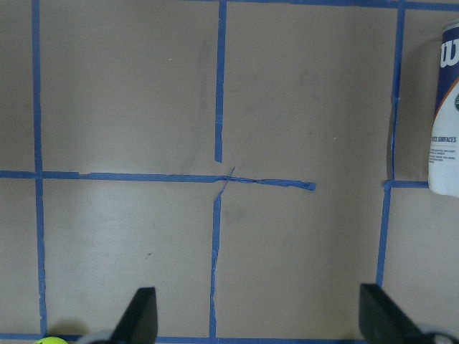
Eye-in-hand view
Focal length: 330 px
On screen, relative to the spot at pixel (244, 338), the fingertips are higher.
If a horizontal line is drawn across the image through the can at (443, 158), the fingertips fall below it.
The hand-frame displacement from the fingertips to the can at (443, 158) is 0.25 metres to the right, 0.05 metres up and 0.26 metres forward.
